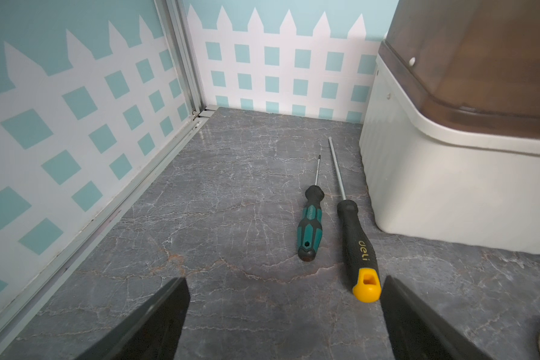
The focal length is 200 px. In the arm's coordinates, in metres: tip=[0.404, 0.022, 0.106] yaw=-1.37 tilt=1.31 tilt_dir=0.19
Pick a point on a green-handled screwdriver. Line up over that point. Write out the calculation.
Green-handled screwdriver: at (311, 219)
Where the gripper would land: (278, 343)
Offset right in the image ≈ 0.032 m
Offset up in the image ≈ 0.091 m
Image right, in the arm's axes = (cos(yaw), sin(yaw)) = (cos(-1.37), sin(-1.37)) = (0.199, -0.980)
Image up, in the arm's axes = (-sin(yaw), cos(yaw)) = (0.980, 0.199)
Move = offset right · image right + offset up · image up = 0.032 · (0.199, -0.980) + 0.091 · (0.980, 0.199) = (0.096, -0.013) m
Target = tip + move = (0.404, 0.022) + (0.096, -0.013) = (0.500, 0.009) m
Length of the move = √(0.096² + (-0.013)²) = 0.097 m
Lined up to begin with (within 0.02 m)? 0.097 ≥ 0.02, so no
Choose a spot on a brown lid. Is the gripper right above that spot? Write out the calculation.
Brown lid: at (473, 72)
Where the gripper would land: (278, 343)
Offset right in the image ≈ 0.106 m
Offset up in the image ≈ 0.084 m
Image right, in the arm's axes = (cos(yaw), sin(yaw)) = (cos(-1.37), sin(-1.37)) = (0.199, -0.980)
Image up, in the arm's axes = (-sin(yaw), cos(yaw)) = (0.980, 0.199)
Move = offset right · image right + offset up · image up = 0.106 · (0.199, -0.980) + 0.084 · (0.980, 0.199) = (0.103, -0.087) m
Target = tip + move = (0.404, 0.022) + (0.103, -0.087) = (0.507, -0.065) m
Length of the move = √(0.103² + (-0.087)²) = 0.135 m
Lined up (within 0.02 m)? 0.135 ≥ 0.02, so no
